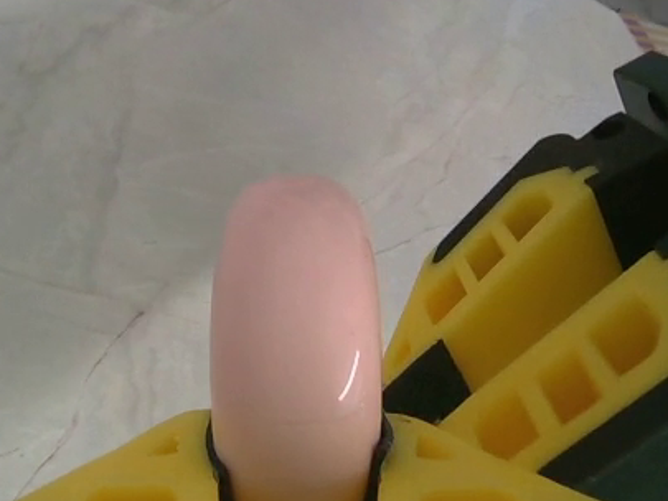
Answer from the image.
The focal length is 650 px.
The surface at (155,252) lies at roughly 20.3 cm from the camera.
The table at pixel (10,65) lies at roughly 19.0 cm from the camera.
The pale pink charging case at pixel (292,330) lies at roughly 6.8 cm from the camera.
The surface at (20,467) lies at roughly 16.2 cm from the camera.
The surface at (591,280) lies at roughly 12.5 cm from the camera.
The surface at (127,61) lies at roughly 21.7 cm from the camera.
Depth comparison of the surface at (239,9) and the surface at (353,340): the farther is the surface at (239,9).
The estimated depth of the surface at (330,373) from the camera is 6.8 cm.
